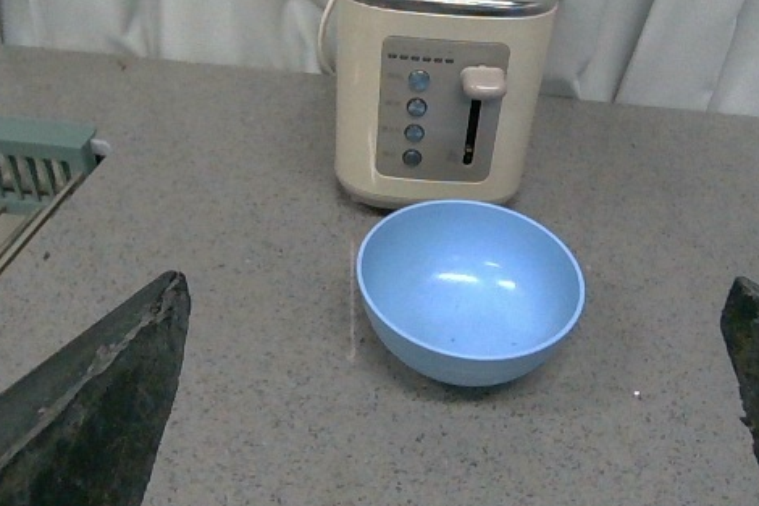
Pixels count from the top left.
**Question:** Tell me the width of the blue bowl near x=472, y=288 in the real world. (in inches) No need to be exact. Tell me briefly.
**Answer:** About 5 inches, judging by the image.

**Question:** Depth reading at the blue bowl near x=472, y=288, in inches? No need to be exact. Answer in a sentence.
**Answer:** It's roughly 17 inches from the lens.

